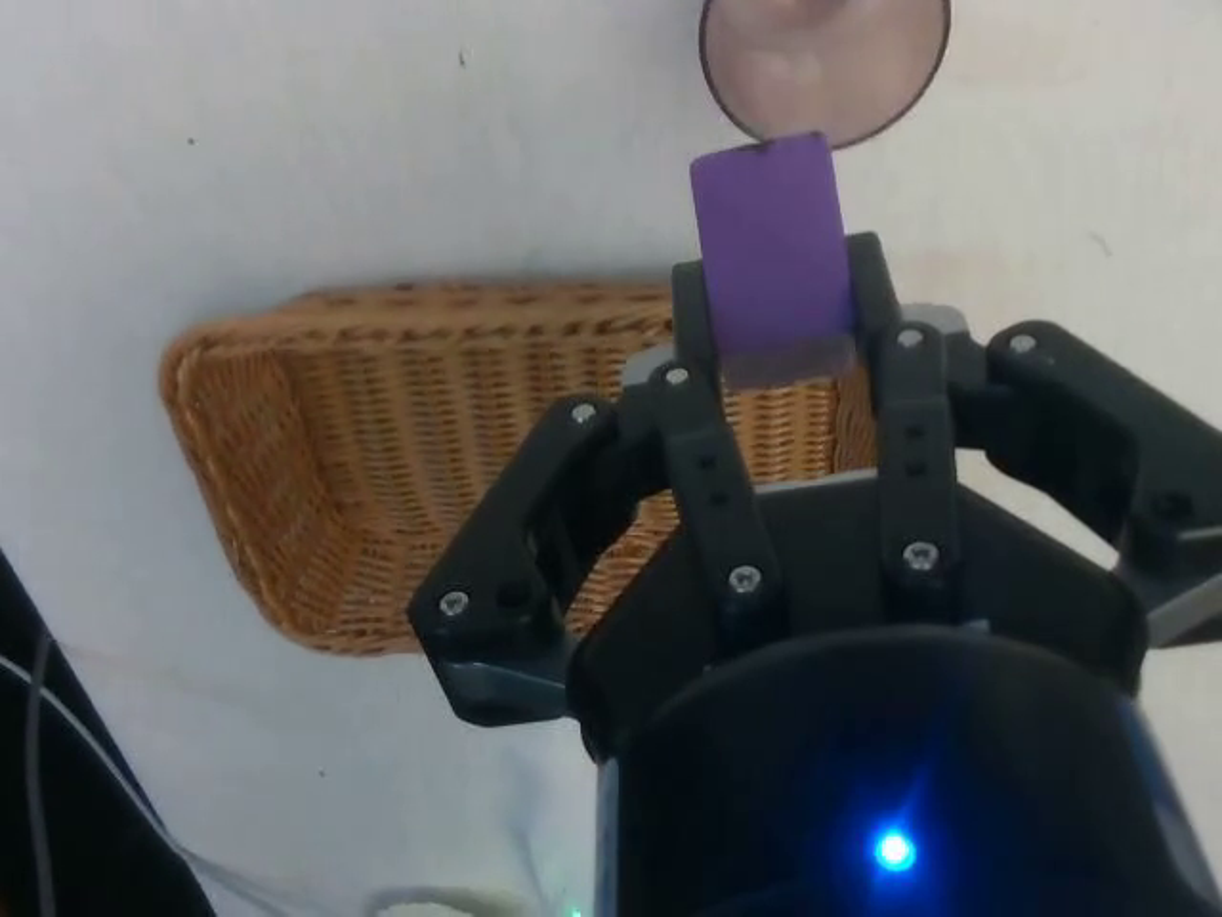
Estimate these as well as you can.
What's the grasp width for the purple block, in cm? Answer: 2.4 centimetres.
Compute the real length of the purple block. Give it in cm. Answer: 4.1 centimetres.
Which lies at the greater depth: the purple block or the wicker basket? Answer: The wicker basket.
